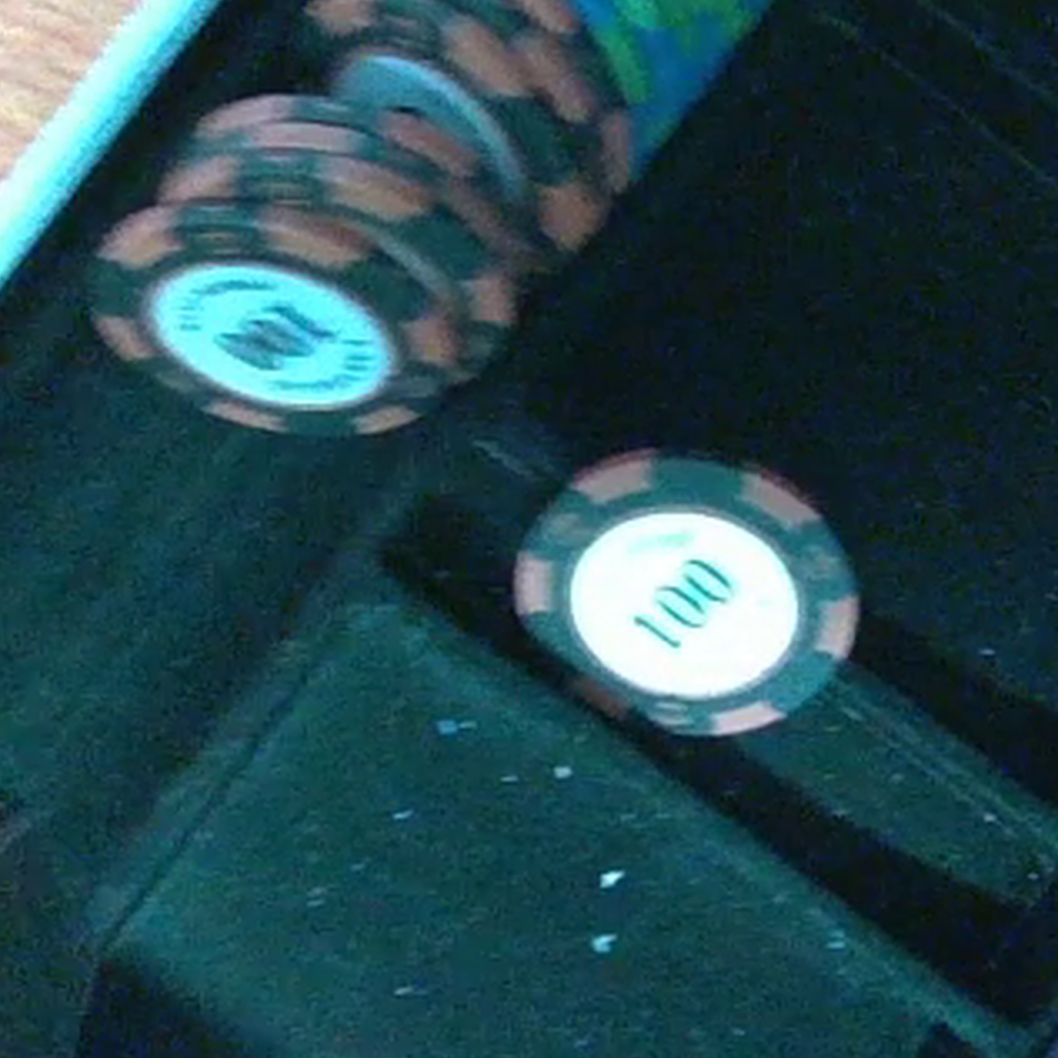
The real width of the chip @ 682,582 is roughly 0.04 meters.
